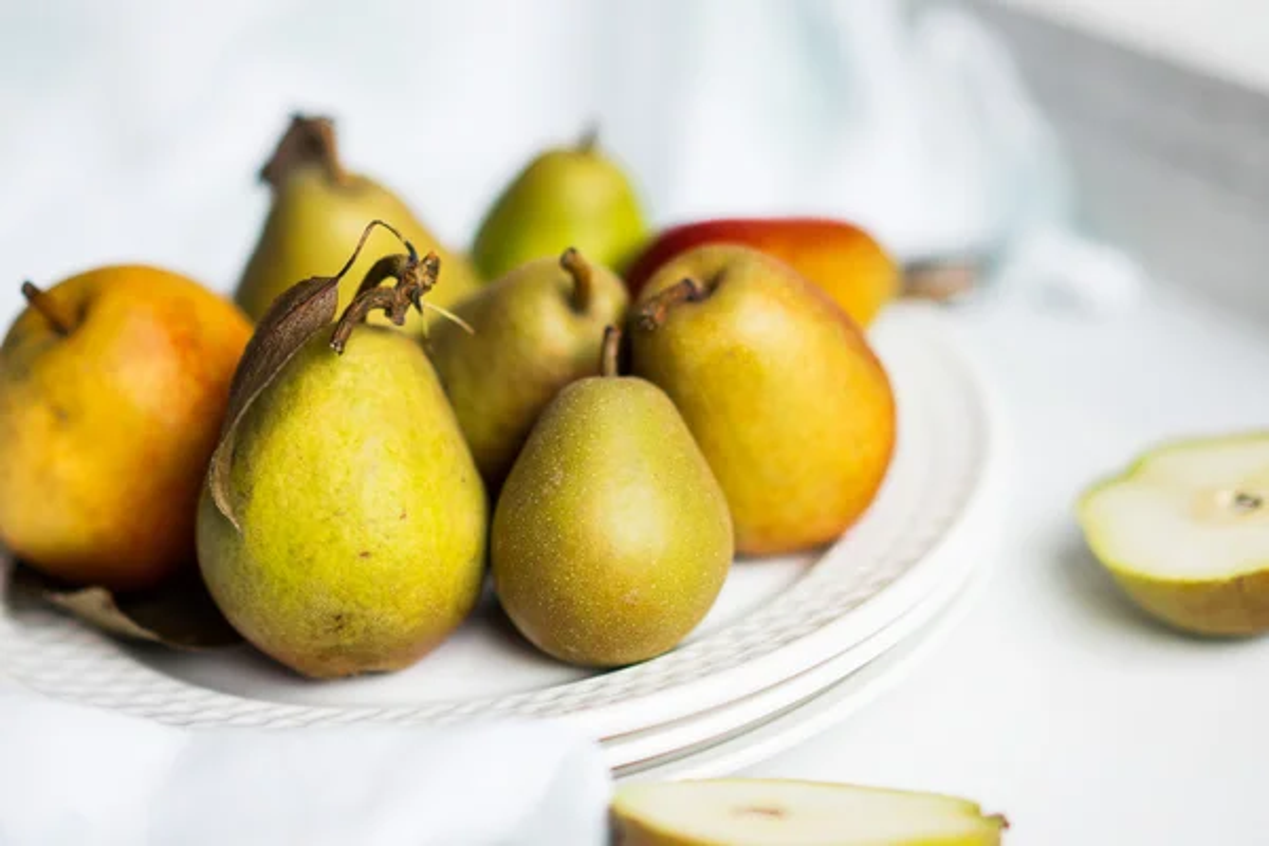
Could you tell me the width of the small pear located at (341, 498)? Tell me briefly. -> Something like 6.2cm.
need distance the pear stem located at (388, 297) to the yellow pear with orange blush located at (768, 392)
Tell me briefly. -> They're about 9.9cm apart.
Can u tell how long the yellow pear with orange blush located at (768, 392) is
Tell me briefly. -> Estimated 7.8cm.
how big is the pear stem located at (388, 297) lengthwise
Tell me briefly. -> I'd put the pear stem located at (388, 297) at 3.0cm.
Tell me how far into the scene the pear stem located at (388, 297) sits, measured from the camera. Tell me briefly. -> I'd estimate 46.1cm.
